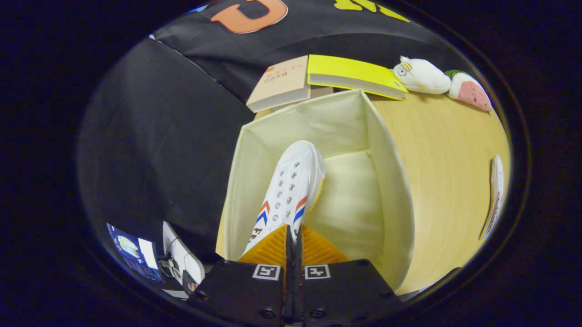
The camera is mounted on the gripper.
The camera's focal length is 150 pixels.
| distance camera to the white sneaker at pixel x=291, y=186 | 155 millimeters. |
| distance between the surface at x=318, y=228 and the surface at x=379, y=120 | 233 millimeters. |
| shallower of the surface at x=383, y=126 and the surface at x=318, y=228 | The surface at x=383, y=126. |
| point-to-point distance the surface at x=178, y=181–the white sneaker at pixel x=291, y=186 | 728 millimeters. |
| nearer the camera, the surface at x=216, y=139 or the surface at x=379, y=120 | The surface at x=379, y=120. |
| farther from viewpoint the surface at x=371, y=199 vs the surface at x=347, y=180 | The surface at x=347, y=180. |
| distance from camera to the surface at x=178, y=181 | 566 millimeters. |
